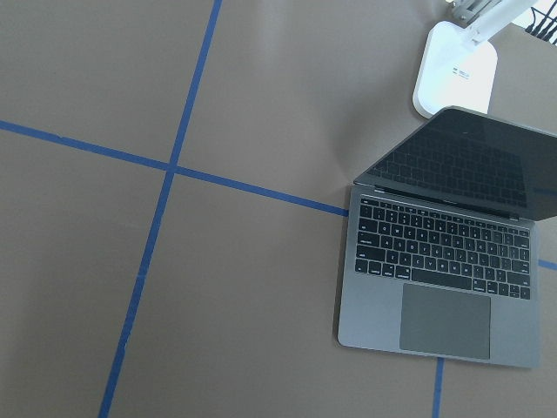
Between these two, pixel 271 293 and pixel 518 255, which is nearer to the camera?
pixel 271 293

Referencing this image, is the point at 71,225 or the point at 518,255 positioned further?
the point at 518,255

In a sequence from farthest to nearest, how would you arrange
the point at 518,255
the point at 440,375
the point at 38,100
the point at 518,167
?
the point at 518,255
the point at 440,375
the point at 38,100
the point at 518,167

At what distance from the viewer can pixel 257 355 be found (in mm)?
489

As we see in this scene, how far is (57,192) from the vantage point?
47.3 centimetres

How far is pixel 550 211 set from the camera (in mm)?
569

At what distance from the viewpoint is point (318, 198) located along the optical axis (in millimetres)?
548

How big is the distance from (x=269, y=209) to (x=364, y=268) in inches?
5.85

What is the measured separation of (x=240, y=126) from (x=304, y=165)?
101mm

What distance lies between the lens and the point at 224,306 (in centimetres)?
49.2

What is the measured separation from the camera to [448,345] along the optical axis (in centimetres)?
54.2

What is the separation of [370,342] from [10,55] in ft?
1.885

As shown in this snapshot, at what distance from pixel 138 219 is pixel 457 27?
1.867 feet

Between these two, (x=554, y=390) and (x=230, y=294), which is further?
(x=554, y=390)

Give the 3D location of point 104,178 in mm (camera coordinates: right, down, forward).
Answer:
(-210, -39, 489)

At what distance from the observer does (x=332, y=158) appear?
56.5cm

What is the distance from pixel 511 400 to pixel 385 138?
0.404m

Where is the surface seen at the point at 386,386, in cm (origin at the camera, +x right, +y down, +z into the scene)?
(13.9, 22.5, 51.7)

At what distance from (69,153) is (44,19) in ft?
0.598

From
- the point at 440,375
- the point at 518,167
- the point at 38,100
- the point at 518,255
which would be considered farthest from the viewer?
the point at 518,255

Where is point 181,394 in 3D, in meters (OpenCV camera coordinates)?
(-0.111, 0.210, 0.461)

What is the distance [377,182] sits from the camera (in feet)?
1.798

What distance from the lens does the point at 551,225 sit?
628mm
